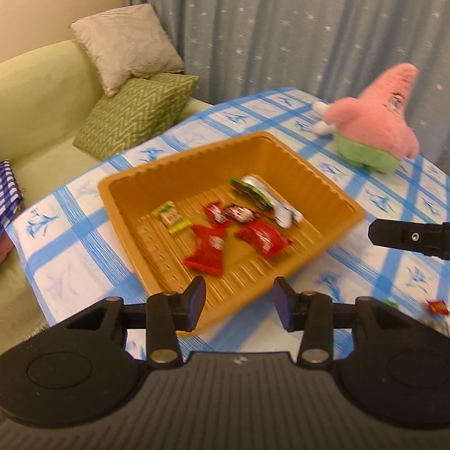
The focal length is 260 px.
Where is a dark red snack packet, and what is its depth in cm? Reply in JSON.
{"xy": [259, 233], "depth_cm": 31.1}
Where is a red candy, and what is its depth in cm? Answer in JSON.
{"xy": [218, 221], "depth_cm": 33.1}
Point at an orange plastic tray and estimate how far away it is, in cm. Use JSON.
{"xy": [194, 178], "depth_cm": 35.9}
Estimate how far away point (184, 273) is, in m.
0.290
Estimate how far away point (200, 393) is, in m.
0.047
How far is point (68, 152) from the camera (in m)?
0.899
